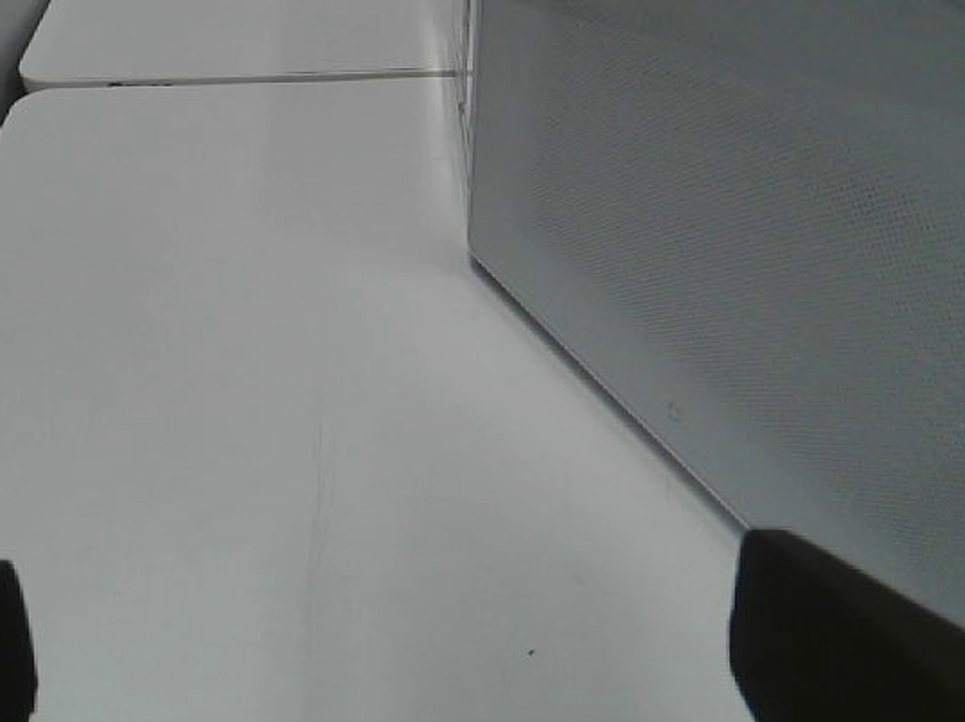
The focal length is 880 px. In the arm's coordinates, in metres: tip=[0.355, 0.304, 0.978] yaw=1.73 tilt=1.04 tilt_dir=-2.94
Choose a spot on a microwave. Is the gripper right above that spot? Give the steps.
Microwave: pixel (714, 236)
Going straight down, the gripper lands: below the image
Offset right in the image: about 0.124 m
Offset up in the image: about 0.218 m
Image right, in the arm's axes = (cos(yaw), sin(yaw)) = (cos(1.73), sin(1.73)) = (-0.159, 0.987)
Image up, in the arm's axes = (-sin(yaw), cos(yaw)) = (-0.987, -0.159)
Move = offset right * image right + offset up * image up = 0.124 * (-0.159, 0.987) + 0.218 * (-0.987, -0.159) = (-0.235, 0.088) m
Goal = tip + move = (0.355, 0.304) + (-0.235, 0.088) = (0.120, 0.392) m
Distance to move = sqrt((-0.235)^2 + 0.088^2) = 0.251 m
Lined up (within 0.02 m)? 0.251 >= 0.02, so no
